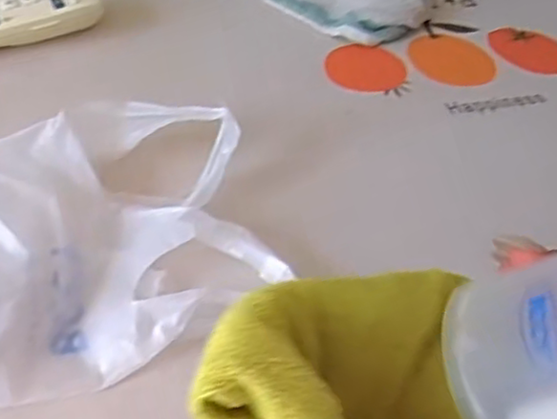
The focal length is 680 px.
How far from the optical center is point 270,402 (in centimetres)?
16.3

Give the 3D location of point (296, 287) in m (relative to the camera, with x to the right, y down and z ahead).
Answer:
(0.005, 0.023, 0.202)

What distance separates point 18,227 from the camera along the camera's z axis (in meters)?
0.320

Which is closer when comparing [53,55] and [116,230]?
[116,230]

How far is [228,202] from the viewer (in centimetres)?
39.5

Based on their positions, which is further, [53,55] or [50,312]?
[53,55]

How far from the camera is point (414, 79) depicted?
19.53 inches

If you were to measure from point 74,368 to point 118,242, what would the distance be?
2.64 inches

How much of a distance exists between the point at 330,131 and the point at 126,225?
15.7 centimetres

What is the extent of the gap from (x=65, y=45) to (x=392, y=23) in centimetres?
24.2

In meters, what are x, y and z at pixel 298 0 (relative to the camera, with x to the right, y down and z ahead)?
(0.016, -0.170, 0.545)

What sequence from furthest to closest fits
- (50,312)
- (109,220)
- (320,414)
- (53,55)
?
(53,55) → (109,220) → (50,312) → (320,414)

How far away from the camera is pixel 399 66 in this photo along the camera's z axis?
0.504m

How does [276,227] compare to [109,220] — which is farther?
[276,227]

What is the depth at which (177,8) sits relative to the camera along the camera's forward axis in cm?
50.6

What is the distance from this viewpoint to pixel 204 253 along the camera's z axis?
1.122 ft

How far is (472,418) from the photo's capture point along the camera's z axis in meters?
0.192

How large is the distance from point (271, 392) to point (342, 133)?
29.6cm

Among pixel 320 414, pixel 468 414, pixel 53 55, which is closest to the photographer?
pixel 320 414

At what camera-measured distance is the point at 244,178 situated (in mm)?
405

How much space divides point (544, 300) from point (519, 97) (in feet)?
1.126

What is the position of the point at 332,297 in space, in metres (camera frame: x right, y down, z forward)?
(0.016, 0.026, 0.206)

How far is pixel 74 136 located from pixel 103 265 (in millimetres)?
77
